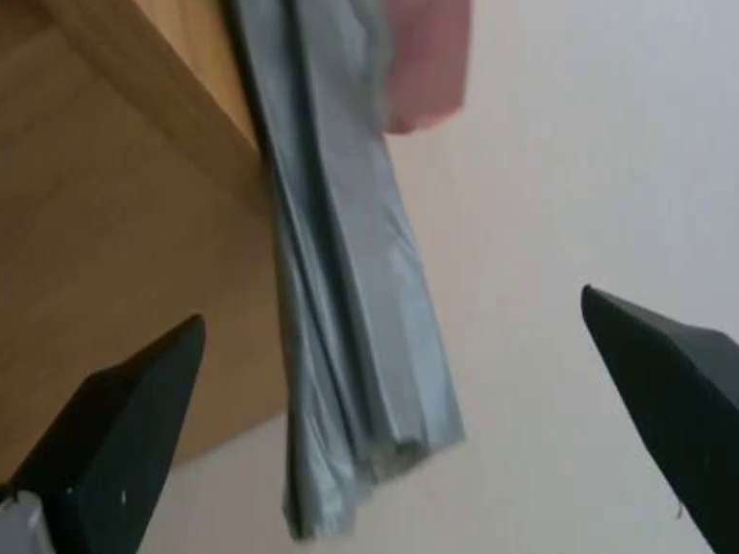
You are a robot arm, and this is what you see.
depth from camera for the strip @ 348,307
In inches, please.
4.3 inches
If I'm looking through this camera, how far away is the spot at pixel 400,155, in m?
0.400 meters
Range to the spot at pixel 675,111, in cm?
35.4 centimeters
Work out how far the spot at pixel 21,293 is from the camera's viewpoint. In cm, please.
13.5 centimeters
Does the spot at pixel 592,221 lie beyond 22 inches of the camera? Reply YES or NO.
NO
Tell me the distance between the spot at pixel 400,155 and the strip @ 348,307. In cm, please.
30.4 centimeters
